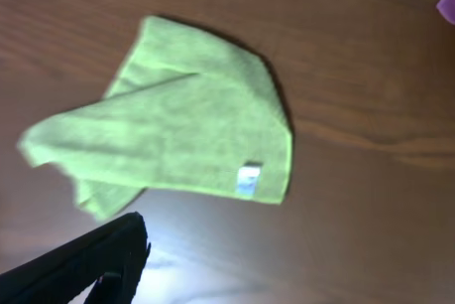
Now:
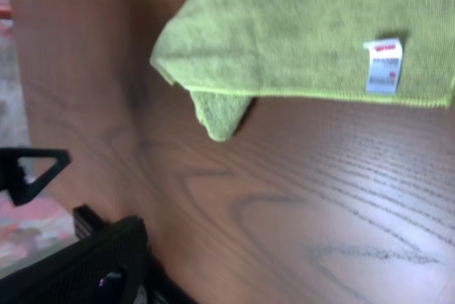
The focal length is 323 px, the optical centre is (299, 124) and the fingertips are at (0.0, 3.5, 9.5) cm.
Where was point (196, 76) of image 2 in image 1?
[93, 167]
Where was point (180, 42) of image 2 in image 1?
[76, 135]
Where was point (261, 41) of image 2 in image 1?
[168, 152]
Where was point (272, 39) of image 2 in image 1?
[175, 152]
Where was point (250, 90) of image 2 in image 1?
[148, 183]
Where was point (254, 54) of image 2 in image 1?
[158, 159]
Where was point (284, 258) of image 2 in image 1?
out of view
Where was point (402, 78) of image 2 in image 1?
[257, 187]
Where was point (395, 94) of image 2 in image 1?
[252, 195]
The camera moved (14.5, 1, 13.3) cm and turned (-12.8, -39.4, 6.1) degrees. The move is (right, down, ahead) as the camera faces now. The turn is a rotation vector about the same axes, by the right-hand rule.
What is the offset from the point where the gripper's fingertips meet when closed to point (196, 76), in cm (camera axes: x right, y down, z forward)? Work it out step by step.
Match in image 1: (93, 167)
Lens distortion: small
Corrected for the turn = (93, 167) rotated by (12.8, 39.4, -6.1) degrees = (340, 98)
Disparity in x = 340 - 196 = 144 px
Pixels from centre = 340 - 299 = 41 px
Depth = (focal length * move right - pixels from centre * move ahead) / disparity = (323 * 14.5 - 41 * 13.3) / 144 = (4683.5 - 545.3) / 144 = 4138.2 / 144 = 28.7 cm
Right of the camera = (x - centre x) * depth / focal length = (196 - 299) * 28.7 / 323 = -9.2 cm
Down from the camera = (y - centre y) * depth / focal length = (76 - 124) * 28.7 / 323 = -4.3 cm
From the fingertips = (right, down, depth) - fingertips = (-9.2, -4.3, 28.7) - (0.0, 3.5, 9.5) = (-9.2, -7.8, 19.2) cm
Between the fingers? no
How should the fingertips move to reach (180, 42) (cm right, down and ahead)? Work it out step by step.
Match in image 1: (76, 135)
Lens distortion: small
Corrected for the turn = (76, 135) rotated by (12.8, 39.4, -6.1) degrees = (324, 73)
Disparity in x = 324 - 180 = 144 px
Pixels from centre = 324 - 299 = 25 px
Depth = (focal length * move right - pixels from centre * move ahead) / disparity = (323 * 14.5 - 25 * 13.3) / 144 = (4683.5 - 332.5) / 144 = 4351 / 144 = 30.2 cm
Right of the camera: about -11.2 cm
Down from the camera: about -7.8 cm
From the fingertips = (right, down, depth) - fingertips = (-11.2, -7.8, 30.2) - (0.0, 3.5, 9.5) = (-11.2, -11.3, 20.7) cm
Between the fingers? no
